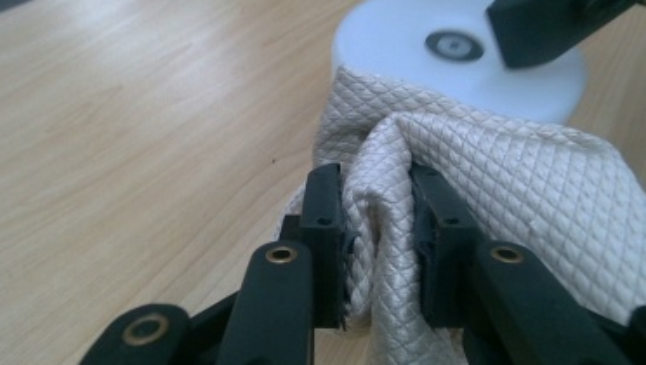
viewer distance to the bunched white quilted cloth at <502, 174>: 8.1 centimetres
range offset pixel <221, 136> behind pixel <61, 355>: 8.3 centimetres
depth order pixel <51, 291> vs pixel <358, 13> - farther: pixel <51, 291>
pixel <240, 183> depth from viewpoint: 24.0 centimetres
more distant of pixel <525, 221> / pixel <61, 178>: pixel <61, 178>
